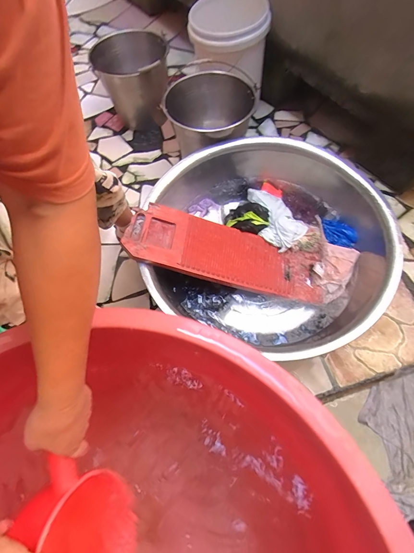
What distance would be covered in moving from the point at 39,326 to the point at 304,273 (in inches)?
31.76

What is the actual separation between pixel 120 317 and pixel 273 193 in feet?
2.88

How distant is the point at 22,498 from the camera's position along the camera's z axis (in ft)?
1.35

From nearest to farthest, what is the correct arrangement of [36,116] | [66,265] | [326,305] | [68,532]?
[36,116] < [66,265] < [68,532] < [326,305]

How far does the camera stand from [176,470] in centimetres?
41.7

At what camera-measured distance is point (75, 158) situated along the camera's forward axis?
22.2cm

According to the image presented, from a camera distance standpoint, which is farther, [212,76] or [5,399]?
[212,76]

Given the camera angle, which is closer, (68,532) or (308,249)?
(68,532)

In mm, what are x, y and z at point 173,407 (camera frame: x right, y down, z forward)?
(-51, 198, 439)

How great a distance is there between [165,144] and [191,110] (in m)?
0.19

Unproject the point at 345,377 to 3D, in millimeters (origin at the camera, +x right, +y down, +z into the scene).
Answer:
(422, 309, 884)

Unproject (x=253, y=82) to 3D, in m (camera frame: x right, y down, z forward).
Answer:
(0.164, -0.684, 1.021)

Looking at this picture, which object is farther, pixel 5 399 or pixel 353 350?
pixel 353 350

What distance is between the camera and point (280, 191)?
1.06 metres

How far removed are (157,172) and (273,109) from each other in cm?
63.6

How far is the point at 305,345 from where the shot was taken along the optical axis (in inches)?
27.81

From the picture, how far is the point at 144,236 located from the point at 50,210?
1.975 ft

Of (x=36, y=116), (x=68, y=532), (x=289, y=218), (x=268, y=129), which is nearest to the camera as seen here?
(x=36, y=116)

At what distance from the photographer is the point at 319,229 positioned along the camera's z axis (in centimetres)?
98.4

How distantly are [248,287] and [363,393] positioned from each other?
41.0cm

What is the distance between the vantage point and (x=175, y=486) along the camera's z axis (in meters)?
0.41

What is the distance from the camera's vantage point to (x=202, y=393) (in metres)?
0.44

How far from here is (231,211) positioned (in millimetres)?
1042
